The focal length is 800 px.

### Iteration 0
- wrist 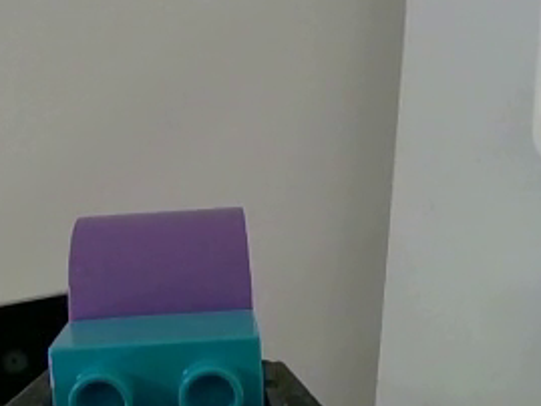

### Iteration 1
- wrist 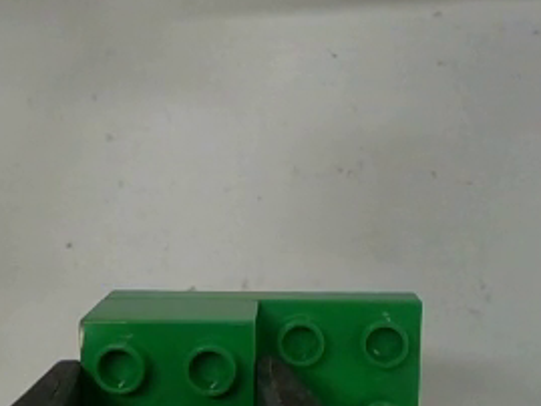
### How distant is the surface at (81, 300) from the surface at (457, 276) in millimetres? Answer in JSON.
{"estimate_mm": 160}

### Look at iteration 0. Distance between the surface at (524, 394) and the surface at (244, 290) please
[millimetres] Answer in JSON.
{"estimate_mm": 361}

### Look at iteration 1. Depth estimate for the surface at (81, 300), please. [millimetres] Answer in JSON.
{"estimate_mm": 324}

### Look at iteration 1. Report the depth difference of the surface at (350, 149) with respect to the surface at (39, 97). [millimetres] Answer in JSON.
{"estimate_mm": -93}

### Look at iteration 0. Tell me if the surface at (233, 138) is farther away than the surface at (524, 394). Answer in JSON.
{"estimate": true}

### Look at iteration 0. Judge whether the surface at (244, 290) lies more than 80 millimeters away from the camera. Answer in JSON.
{"estimate": true}

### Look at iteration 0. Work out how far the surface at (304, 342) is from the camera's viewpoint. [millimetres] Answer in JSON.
{"estimate_mm": 780}

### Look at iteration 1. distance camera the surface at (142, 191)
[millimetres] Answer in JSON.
{"estimate_mm": 312}

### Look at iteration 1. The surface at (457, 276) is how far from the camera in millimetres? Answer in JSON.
{"estimate_mm": 237}

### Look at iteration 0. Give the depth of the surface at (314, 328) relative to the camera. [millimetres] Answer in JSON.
{"estimate_mm": 783}

